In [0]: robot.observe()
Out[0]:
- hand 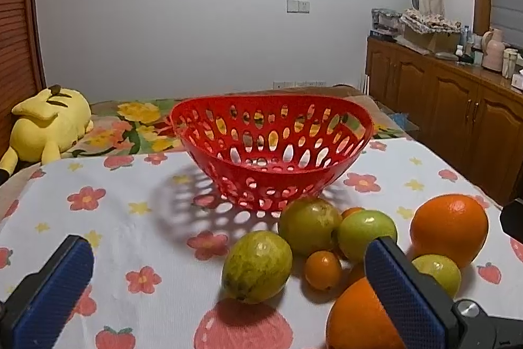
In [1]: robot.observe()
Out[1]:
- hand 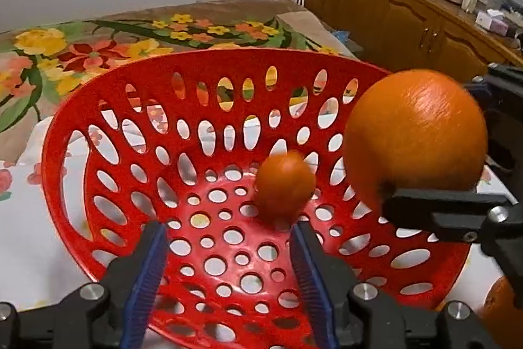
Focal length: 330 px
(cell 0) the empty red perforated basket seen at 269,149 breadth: 0.179 meters
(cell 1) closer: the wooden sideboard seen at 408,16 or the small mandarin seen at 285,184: the small mandarin
